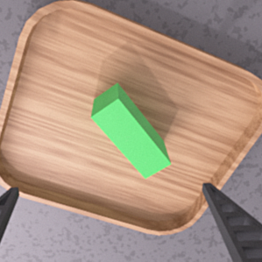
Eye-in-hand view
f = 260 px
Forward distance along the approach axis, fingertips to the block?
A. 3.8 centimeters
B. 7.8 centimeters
A. 3.8 centimeters
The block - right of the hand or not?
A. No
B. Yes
B. Yes
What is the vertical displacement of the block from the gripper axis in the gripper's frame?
1.3 centimeters up
